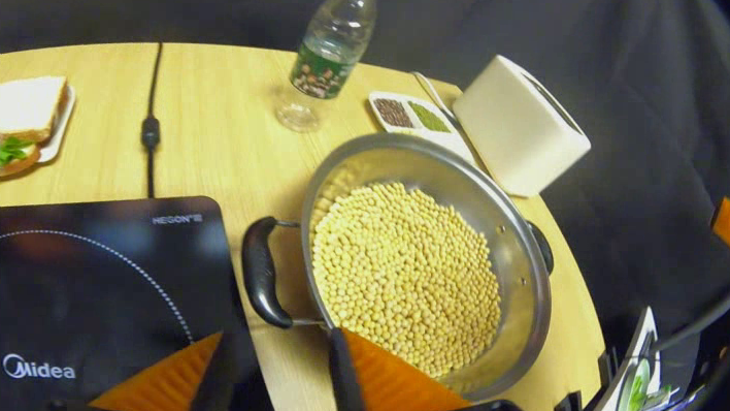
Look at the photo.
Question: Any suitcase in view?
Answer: no

Question: Is a sandwich plate in the frame?
Answer: yes

Question: Can you measure the point at (364, 93) to the point at (196, 171)? Use centimetres.
Answer: about 31.7 cm

Question: Point to a white toaster. Don't guess: give 'missing' if it isn't shown.
Answer: (521, 124)

Question: As seen in the photo, which lies farther from the camera: the point at (220, 53) or the steel pot near (522, 250)? Don't guess: give 'missing' if it isn't shown.
Answer: the point at (220, 53)

Question: What's the distance to the black induction cooktop near (55, 296) from the camera position? Use centimetres. Don't guess: give 'missing' if it isn't shown.
Answer: about 11.1 cm

